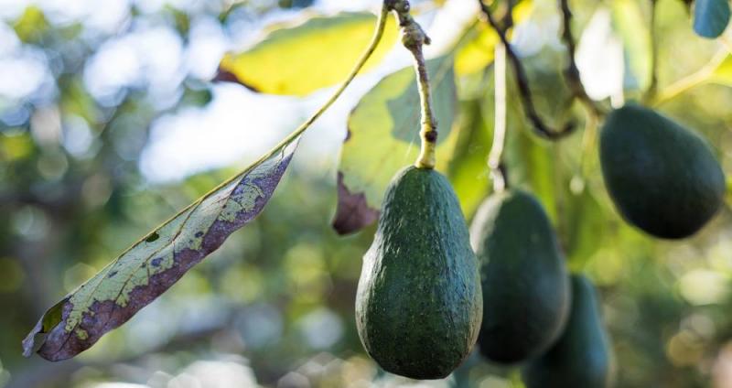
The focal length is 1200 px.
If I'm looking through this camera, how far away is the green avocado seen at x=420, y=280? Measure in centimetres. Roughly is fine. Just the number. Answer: 55
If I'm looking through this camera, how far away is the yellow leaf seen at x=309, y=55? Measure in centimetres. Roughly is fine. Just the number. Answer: 77
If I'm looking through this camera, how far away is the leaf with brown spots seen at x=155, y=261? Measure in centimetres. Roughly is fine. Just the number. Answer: 56
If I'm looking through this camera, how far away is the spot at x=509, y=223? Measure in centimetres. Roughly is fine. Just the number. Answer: 74
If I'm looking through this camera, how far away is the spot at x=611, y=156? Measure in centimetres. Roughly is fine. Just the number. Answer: 76
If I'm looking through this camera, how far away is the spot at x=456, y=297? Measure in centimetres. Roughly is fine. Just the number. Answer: 55
